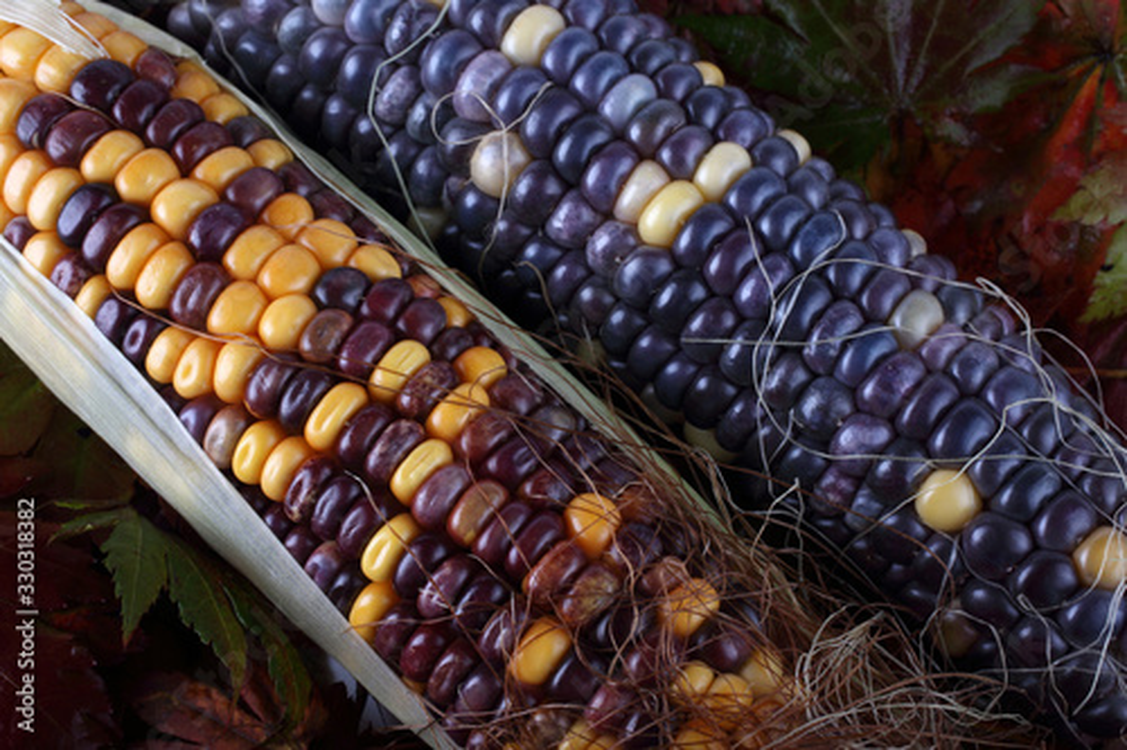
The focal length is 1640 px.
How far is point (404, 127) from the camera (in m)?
0.212
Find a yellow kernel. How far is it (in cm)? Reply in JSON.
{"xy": [947, 501], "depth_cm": 19.0}
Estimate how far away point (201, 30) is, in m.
0.220
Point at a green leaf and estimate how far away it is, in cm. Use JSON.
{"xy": [206, 606], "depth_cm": 19.2}
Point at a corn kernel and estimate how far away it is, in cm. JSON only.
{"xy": [539, 652], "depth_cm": 17.8}
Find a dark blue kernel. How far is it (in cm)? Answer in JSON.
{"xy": [832, 336], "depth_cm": 19.4}
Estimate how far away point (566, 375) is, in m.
0.207
